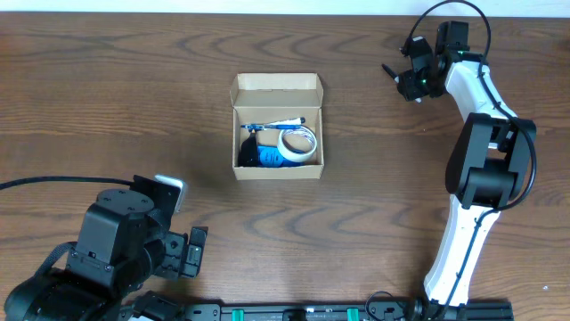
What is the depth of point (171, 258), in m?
0.529
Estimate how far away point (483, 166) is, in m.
0.579
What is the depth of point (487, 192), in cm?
59.0
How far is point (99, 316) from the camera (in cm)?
37.5
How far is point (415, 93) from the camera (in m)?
0.915
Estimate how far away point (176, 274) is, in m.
0.532
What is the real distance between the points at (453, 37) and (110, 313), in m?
0.747
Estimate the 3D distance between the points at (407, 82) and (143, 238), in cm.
68.7
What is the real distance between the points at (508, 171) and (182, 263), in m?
0.475
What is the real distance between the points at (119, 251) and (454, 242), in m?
0.488
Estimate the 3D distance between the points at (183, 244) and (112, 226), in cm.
14.3
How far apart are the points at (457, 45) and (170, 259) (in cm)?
65.6
